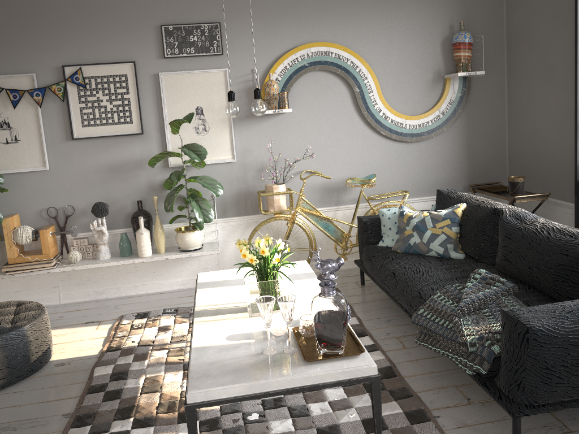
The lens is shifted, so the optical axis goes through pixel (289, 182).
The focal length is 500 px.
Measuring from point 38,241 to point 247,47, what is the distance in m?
2.43

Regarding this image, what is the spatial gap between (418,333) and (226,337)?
1.15 metres

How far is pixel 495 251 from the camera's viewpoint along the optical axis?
3.20 meters

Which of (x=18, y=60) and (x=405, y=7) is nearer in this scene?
(x=18, y=60)

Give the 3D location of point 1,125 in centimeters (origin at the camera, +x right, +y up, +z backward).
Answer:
(-234, 47, -407)

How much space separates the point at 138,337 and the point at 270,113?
6.95ft

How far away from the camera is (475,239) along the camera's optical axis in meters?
3.30

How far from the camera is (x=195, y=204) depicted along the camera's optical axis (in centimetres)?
406

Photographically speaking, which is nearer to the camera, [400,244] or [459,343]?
[459,343]

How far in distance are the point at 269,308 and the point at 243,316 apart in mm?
488

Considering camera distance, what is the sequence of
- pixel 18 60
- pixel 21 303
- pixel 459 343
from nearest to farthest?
pixel 459 343 → pixel 21 303 → pixel 18 60

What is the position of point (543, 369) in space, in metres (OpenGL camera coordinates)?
(1.01, -0.74, -1.98)

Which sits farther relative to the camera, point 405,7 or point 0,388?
point 405,7

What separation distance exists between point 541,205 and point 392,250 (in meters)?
1.59

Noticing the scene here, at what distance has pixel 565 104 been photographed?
395 centimetres

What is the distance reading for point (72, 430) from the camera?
8.01ft

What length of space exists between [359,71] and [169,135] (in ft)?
5.78

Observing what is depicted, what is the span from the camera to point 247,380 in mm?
1844

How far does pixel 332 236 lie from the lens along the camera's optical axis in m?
4.43

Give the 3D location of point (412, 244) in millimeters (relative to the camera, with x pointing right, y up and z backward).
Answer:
(870, -440, -3540)

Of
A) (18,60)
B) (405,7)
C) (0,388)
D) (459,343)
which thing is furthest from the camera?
(405,7)

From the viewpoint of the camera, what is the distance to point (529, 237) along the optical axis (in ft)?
9.02

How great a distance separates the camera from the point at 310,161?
452 cm
